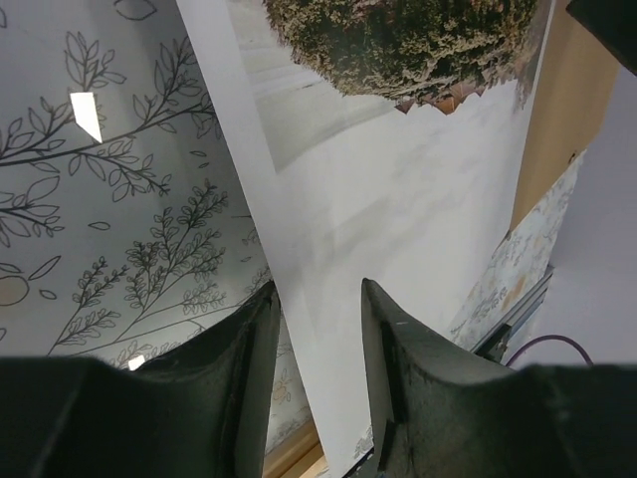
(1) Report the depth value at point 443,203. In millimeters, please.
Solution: Around 267 millimeters.
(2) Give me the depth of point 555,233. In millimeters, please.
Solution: It's about 600 millimeters away.
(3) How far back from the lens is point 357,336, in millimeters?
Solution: Depth: 247 millimeters.
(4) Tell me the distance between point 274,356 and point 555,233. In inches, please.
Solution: ~24 inches
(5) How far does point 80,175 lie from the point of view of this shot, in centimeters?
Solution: Point 80,175 sits about 11 centimeters away.
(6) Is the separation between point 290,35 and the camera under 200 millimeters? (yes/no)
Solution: yes
